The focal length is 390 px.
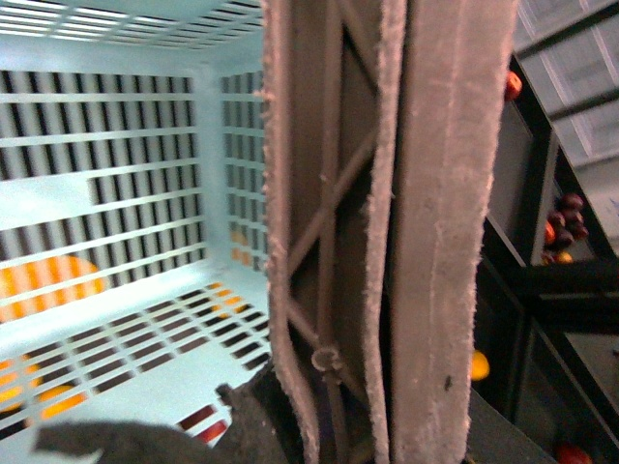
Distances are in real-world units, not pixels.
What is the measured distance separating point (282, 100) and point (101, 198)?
28.1cm

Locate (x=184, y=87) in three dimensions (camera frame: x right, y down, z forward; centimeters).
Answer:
(-10.4, -12.4, 31.8)

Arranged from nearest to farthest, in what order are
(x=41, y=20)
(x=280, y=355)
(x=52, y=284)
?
1. (x=280, y=355)
2. (x=41, y=20)
3. (x=52, y=284)

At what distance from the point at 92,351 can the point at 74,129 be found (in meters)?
0.167

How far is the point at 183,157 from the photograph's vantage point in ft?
1.105

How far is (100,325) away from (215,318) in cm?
9.6

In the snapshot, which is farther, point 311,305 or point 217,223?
point 217,223

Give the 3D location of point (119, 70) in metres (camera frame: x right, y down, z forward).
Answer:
(-0.141, -0.125, 0.285)

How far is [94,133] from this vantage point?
0.950 ft

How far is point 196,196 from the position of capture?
0.354 m

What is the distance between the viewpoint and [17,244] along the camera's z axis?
27.6 cm

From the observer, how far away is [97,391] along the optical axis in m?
0.256

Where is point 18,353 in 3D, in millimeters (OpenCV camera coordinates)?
(-218, 87, 288)

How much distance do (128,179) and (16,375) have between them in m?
0.162

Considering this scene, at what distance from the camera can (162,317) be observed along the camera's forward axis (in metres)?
0.330

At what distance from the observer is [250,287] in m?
0.349

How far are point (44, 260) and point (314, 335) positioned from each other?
0.963 ft

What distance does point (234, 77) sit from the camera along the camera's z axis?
0.309 metres

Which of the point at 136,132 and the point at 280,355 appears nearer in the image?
the point at 280,355

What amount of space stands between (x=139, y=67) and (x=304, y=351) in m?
0.292

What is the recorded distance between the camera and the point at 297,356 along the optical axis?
0.078 m

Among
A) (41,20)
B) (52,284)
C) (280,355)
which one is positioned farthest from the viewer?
(52,284)

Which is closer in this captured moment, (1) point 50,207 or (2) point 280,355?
(2) point 280,355
